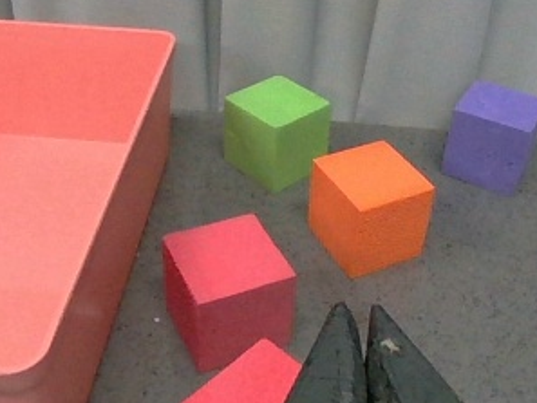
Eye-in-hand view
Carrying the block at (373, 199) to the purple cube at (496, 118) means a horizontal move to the right in the frame.
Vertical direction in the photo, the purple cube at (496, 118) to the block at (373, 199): down.
